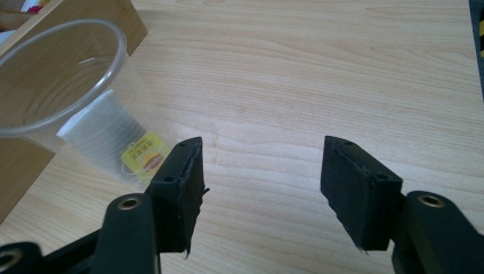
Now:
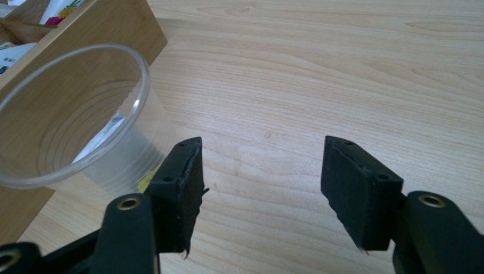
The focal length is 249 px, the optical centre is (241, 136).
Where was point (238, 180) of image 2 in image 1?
[215, 151]
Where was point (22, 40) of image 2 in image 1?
[2, 28]
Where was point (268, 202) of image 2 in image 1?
[243, 168]
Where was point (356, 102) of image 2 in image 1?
[322, 78]
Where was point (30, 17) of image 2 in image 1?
[11, 6]
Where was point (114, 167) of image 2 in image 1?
[98, 122]
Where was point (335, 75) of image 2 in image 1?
[303, 56]
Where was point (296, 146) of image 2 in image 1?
[268, 118]
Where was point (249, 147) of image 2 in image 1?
[225, 122]
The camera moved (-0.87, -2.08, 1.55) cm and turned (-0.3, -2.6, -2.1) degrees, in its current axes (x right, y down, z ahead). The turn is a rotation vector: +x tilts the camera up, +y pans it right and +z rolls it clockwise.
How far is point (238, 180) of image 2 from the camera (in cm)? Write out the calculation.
In image 1: (215, 151)
Lens distortion: small
With the camera's turn undone = (215, 151) rotated by (0.3, 2.6, 2.1) degrees = (226, 149)
Shift in y = 149 - 180 = -31 px
Pixels from centre = 149 - 136 = 13 px
Depth = (focal length * move down - pixels from centre * move ahead) / shift = (249 * (-2.08) - 13 * 1.55) / (-31) = (-517.92 - 20.15) / (-31) = -538.07 / (-31) = 17.4 cm
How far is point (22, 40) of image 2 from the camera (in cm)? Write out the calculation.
In image 1: (2, 28)
Lens distortion: small
With the camera's turn undone = (2, 28) rotated by (0.3, 2.6, 2.1) degrees = (26, 23)
Shift in y = 23 - 40 = -17 px
Pixels from centre = 23 - 136 = -113 px
Depth = (focal length * move down - pixels from centre * move ahead) / shift = (249 * (-2.08) - (-113) * 1.55) / (-17) = (-517.92 - (-175.15)) / (-17) = -342.77 / (-17) = 20.2 cm
